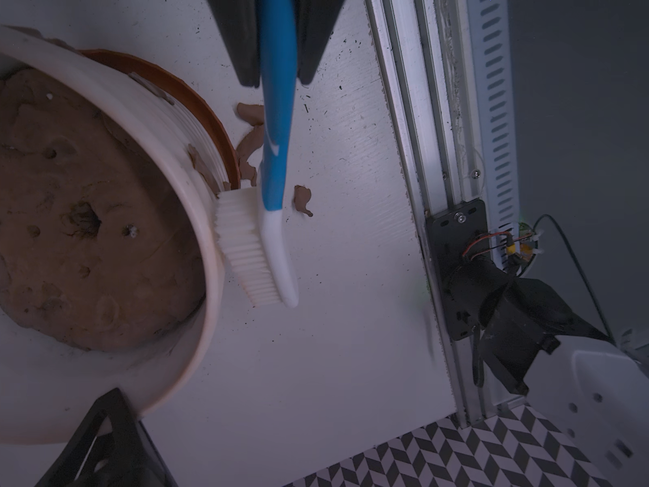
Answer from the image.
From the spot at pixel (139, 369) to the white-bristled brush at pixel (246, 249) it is 0.132 m.
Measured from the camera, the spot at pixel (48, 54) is 0.090 m away.
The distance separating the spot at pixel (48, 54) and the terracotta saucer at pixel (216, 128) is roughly 0.133 m.
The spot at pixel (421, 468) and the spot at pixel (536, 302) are 0.364 m apart.
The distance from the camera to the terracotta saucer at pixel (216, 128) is 0.220 m.
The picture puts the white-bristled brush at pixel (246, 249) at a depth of 0.132 m.
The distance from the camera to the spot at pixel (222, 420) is 0.401 m.
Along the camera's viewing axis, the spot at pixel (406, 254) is 0.353 m out.
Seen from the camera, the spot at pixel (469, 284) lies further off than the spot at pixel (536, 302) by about 0.067 m.
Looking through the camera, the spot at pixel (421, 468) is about 0.477 m away.
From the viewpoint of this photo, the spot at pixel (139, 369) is 0.184 m away.
